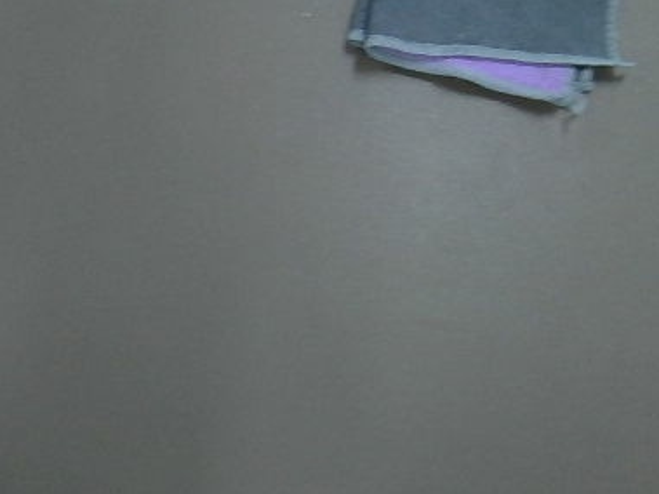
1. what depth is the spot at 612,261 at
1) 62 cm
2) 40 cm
2)
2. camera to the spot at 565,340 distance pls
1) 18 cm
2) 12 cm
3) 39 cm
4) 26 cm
3)
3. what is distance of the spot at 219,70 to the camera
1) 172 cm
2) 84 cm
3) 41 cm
3)
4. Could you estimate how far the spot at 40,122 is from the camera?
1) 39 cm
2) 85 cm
1)
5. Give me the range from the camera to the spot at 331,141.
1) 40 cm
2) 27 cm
1)
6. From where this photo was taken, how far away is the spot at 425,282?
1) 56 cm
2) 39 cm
2)
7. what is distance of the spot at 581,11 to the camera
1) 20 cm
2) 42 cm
2)
